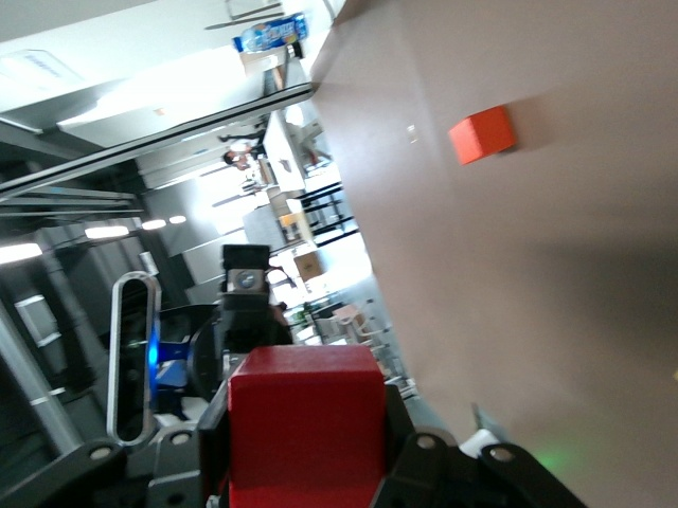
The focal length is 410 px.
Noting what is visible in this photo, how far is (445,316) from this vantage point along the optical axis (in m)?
0.933

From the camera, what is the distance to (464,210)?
26.14 inches

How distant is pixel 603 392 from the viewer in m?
0.498

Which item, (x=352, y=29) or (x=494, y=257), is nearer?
(x=494, y=257)

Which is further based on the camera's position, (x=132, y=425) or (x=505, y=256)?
(x=505, y=256)

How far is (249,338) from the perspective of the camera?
24.0 cm

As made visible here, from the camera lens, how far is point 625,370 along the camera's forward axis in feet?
1.470

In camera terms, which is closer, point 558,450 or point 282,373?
point 282,373

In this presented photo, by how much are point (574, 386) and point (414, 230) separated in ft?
1.511

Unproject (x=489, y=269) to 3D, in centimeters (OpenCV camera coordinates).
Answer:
(23.8, 2.2, 65.6)

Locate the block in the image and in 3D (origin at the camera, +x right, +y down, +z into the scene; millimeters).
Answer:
[307,424], at (-11, 56, 134)

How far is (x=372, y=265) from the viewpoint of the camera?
1.459 m

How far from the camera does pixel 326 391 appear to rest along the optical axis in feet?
0.442

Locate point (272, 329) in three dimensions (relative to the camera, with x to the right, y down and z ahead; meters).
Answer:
(-0.041, 0.044, 0.246)

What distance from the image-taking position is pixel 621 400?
0.472 metres

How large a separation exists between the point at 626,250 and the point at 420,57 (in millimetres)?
406

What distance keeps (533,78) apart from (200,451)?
0.452m

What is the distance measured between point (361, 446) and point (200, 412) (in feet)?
0.624
